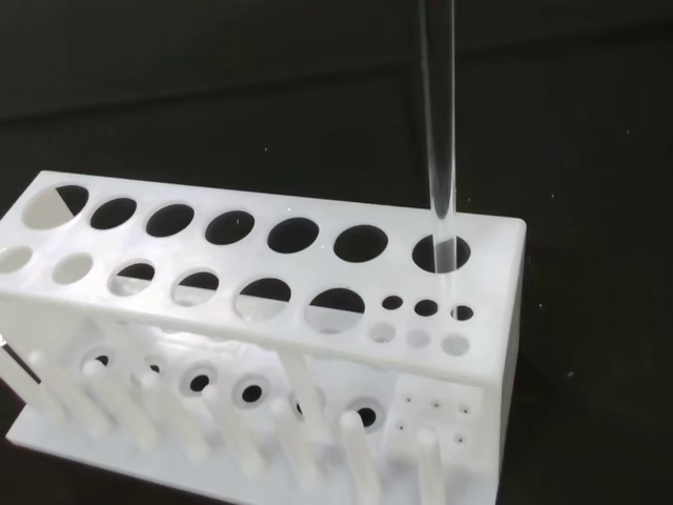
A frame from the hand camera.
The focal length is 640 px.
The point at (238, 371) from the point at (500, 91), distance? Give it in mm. 261
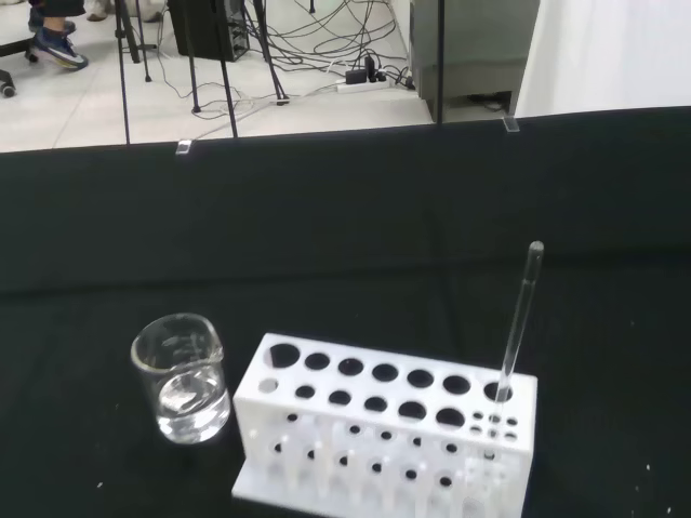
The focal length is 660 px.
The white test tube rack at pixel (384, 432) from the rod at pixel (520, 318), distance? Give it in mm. 149
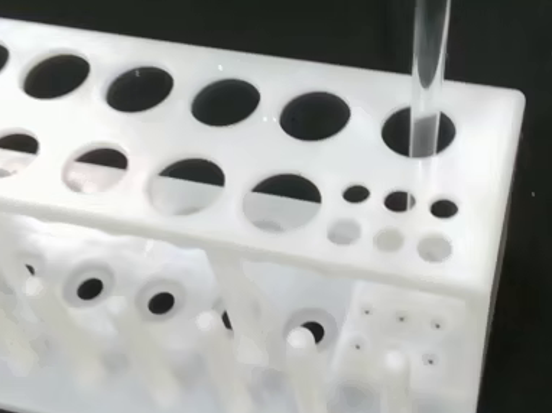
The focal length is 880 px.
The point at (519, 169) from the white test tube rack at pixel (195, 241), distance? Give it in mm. 161
